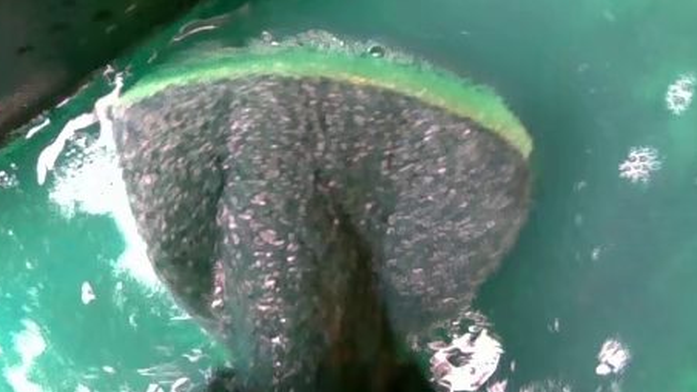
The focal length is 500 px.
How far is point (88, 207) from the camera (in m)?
0.090
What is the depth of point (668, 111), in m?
0.085
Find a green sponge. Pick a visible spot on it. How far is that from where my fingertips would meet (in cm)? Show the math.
Where the fingertips would meet: at (318, 354), depth: about 9.5 cm
Green sponge: at (324, 165), depth: about 7.7 cm
Forward = object depth - fingertip depth = 7.7 - 9.5 = -1.8 cm
Right of the fingertips: about 0.1 cm
Down from the fingertips: about -3.5 cm
Total distance = sqrt(forward^2 + right^2 + down^2) = sqrt((-1.8)^2 + 0.1^2 + (-3.5)^2) = 3.9 cm
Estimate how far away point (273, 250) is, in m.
0.075
